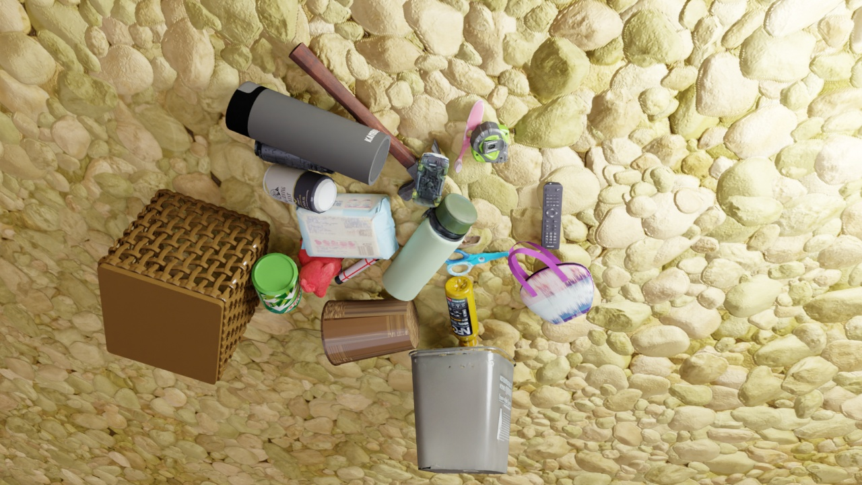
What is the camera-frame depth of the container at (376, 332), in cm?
122.8
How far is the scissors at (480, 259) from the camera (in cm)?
113.3
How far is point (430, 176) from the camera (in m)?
0.970
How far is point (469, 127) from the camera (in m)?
0.959
